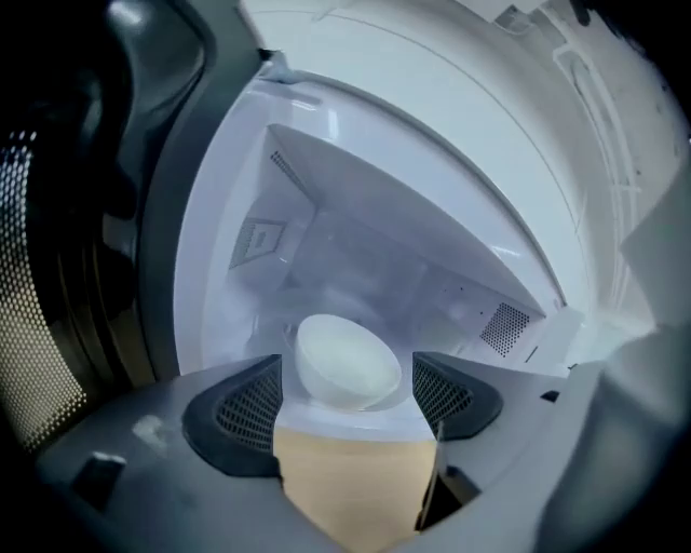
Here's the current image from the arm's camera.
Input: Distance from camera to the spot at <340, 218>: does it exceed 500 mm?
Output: no
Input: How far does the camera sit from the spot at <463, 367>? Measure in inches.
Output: Close to 2 in.
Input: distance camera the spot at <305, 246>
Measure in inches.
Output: It's 13 in away.
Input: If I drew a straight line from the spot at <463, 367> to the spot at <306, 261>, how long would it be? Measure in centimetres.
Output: That's roughly 31 cm.
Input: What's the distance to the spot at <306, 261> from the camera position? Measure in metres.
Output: Approximately 0.32 m.
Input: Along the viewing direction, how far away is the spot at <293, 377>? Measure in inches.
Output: Estimated at 5 in.
